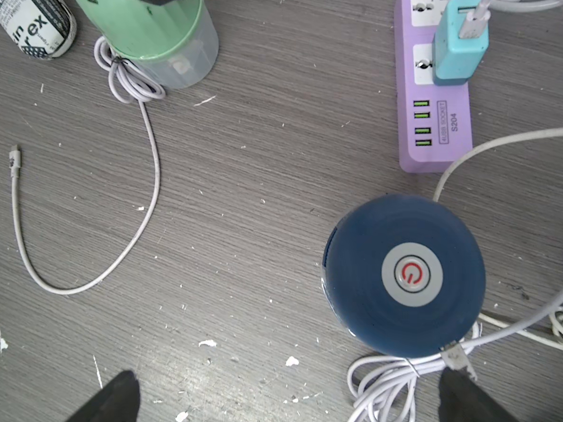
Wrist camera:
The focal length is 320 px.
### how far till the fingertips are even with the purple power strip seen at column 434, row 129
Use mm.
Something like 189 millimeters.

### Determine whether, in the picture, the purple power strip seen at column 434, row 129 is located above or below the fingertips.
The purple power strip seen at column 434, row 129 appears above the fingertips in the picture.

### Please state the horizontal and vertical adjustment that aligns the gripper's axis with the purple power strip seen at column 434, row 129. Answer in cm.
The gripper should go 11.0 centimeters to the right and 2.5 centimeters up.

